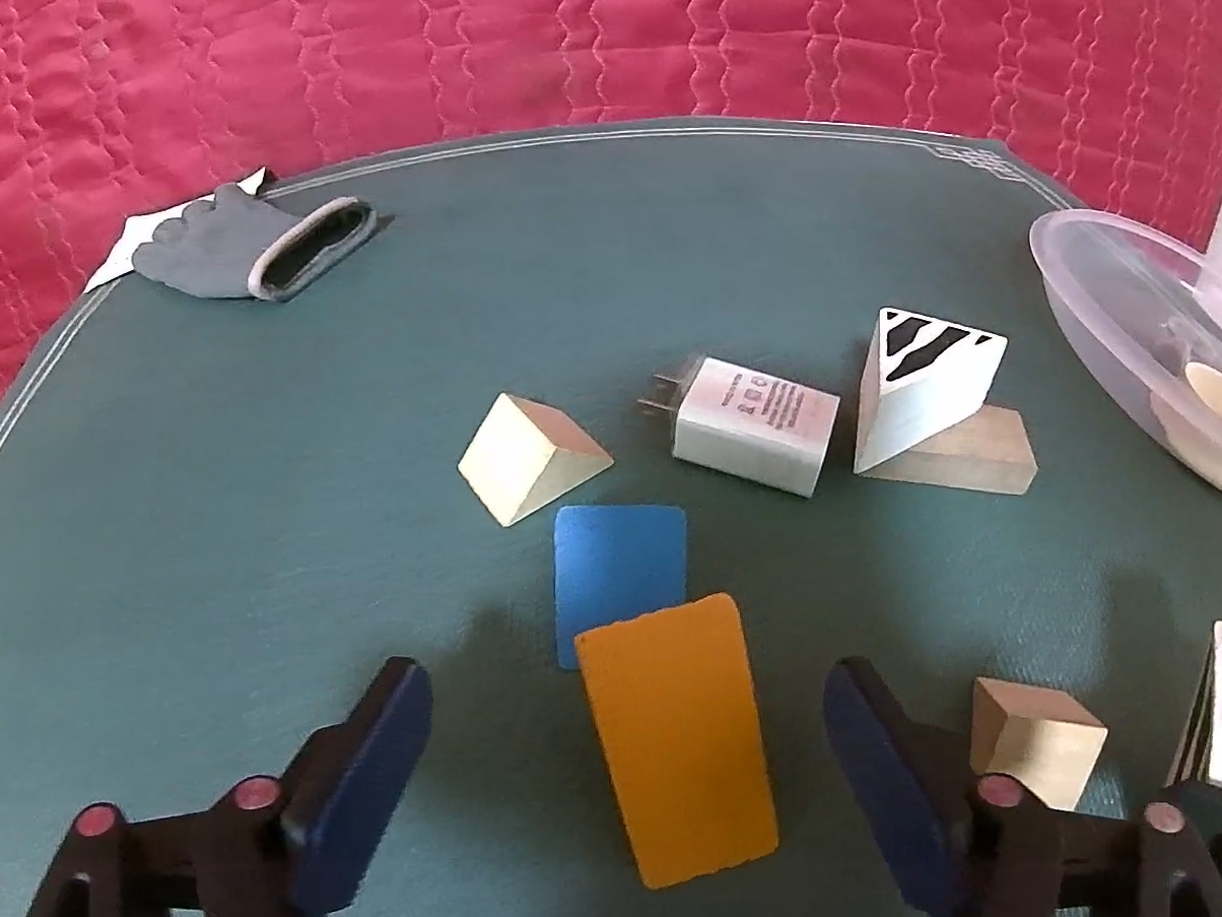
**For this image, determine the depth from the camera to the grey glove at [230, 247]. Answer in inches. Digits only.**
11.0

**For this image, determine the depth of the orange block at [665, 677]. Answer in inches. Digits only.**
4.3

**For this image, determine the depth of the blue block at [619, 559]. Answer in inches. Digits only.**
5.5

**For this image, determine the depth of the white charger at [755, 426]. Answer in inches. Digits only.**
6.6

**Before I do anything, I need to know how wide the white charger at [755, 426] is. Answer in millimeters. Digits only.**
31

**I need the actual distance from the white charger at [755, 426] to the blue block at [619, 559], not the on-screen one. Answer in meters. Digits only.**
0.056

